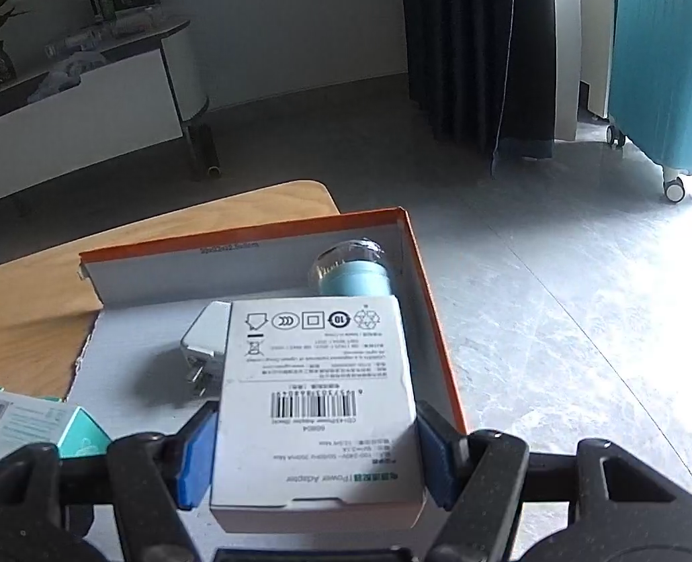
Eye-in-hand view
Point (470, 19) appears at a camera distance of 42.9in.
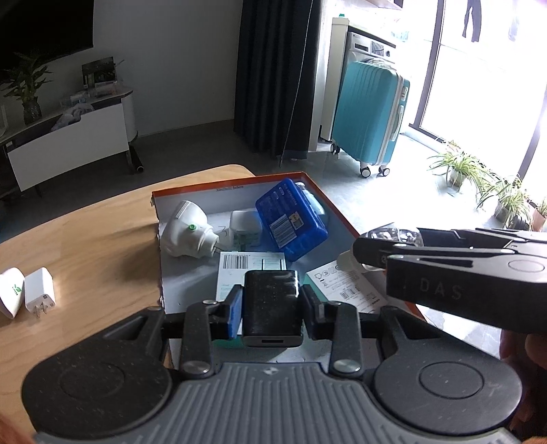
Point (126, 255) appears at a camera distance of 11.4in.
